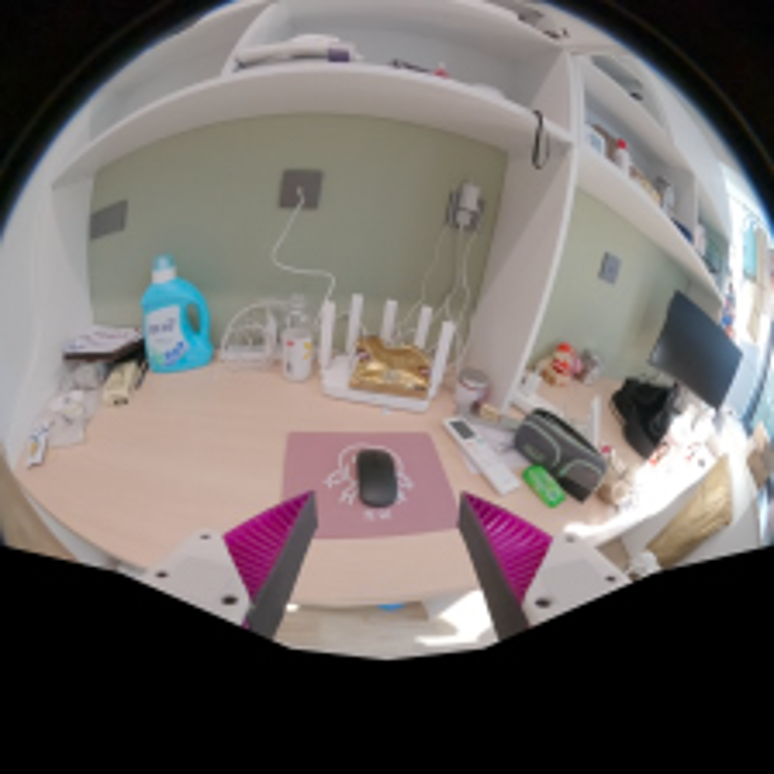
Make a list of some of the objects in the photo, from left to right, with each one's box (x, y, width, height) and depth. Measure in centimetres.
1. blue detergent bottle: [142, 256, 72, 117], 56.2 cm
2. clear plastic bottle: [280, 294, 34, 86], 58.6 cm
3. pink mouse pad: [283, 432, 177, 107], 46.8 cm
4. gold snack bag: [349, 335, 83, 62], 59.2 cm
5. black computer mouse: [356, 449, 41, 59], 44.6 cm
6. white remote control: [442, 418, 76, 76], 48.2 cm
7. white power adapter: [453, 183, 27, 45], 56.5 cm
8. black bag: [515, 408, 93, 93], 48.8 cm
9. green packet: [522, 466, 45, 42], 46.8 cm

